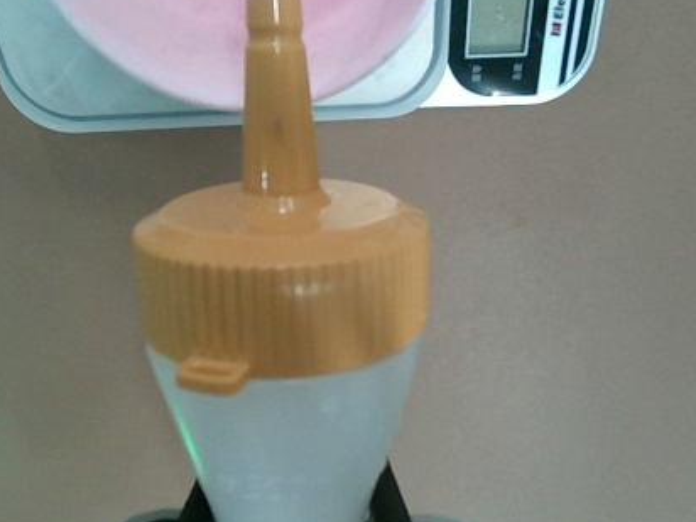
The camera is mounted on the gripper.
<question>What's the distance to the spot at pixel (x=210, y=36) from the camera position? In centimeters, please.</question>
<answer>14.2</answer>
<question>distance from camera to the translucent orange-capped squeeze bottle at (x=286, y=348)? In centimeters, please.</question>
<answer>8.9</answer>
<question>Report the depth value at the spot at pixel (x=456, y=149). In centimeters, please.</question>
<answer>26.6</answer>
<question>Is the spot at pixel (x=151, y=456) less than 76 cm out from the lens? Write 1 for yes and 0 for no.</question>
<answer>1</answer>
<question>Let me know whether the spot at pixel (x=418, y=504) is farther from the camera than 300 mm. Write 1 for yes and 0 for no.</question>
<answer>1</answer>
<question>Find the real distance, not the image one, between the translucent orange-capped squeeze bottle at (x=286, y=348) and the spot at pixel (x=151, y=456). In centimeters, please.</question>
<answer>32.3</answer>
